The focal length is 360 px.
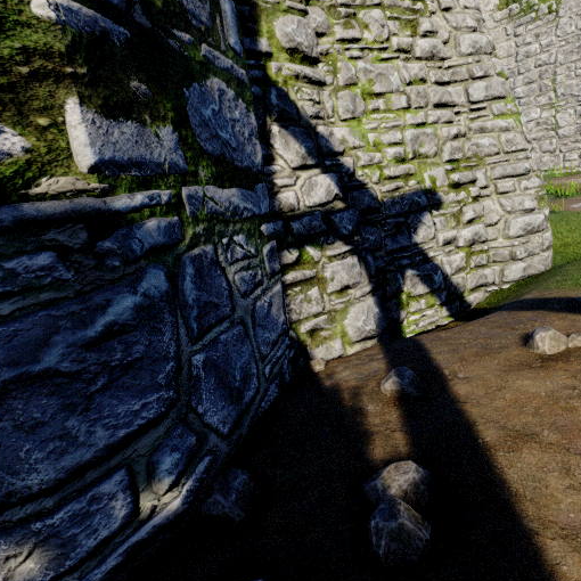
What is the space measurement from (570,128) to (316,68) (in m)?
19.0

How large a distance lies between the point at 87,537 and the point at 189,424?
0.67 meters

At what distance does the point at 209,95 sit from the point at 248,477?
266 cm

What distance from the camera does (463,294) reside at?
5.90 m

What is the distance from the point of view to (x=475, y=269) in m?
6.01

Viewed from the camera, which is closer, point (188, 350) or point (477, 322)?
point (188, 350)

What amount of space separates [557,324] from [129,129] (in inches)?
161

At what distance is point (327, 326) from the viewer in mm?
4562

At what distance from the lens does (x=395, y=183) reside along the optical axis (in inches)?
204

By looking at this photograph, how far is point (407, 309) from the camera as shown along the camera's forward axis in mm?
5429

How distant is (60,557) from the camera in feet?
5.51

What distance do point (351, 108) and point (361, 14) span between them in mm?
1471

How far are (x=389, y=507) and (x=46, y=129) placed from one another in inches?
88.5

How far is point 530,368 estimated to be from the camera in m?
2.88

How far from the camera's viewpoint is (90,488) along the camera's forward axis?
5.70 ft

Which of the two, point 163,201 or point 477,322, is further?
point 477,322

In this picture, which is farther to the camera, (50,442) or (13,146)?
(50,442)

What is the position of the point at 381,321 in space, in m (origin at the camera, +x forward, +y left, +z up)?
(5.05, -1.26, -0.41)

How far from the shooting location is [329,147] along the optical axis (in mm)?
4671

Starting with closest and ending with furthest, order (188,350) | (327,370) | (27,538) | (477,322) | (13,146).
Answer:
(13,146), (27,538), (188,350), (327,370), (477,322)

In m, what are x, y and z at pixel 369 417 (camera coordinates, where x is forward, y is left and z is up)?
(2.78, -0.59, -0.93)

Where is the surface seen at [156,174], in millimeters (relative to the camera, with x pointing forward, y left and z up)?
(2038, 755, 661)

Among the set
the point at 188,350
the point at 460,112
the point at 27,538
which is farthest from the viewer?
the point at 460,112
